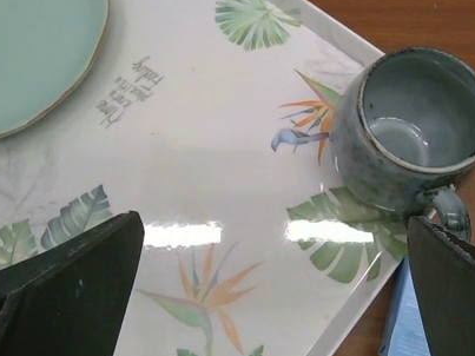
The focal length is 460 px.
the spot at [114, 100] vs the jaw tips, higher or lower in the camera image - higher
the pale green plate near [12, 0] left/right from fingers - left: 22 centimetres
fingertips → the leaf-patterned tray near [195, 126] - 21 centimetres
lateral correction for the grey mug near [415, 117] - right
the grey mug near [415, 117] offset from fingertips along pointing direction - 16 centimetres
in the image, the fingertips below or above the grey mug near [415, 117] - below
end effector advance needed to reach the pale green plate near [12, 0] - 26 centimetres
